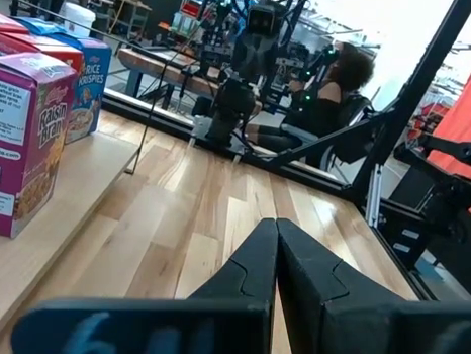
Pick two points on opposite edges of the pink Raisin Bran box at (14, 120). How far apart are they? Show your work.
True size: about 13.3 cm
Endpoints: (4, 235), (21, 54)
Size in the image = sqrt((21 - 4)^2 + (235 - 54)^2) = 182 px
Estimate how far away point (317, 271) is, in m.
0.069
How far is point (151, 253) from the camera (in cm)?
36.0
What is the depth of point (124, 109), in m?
0.724
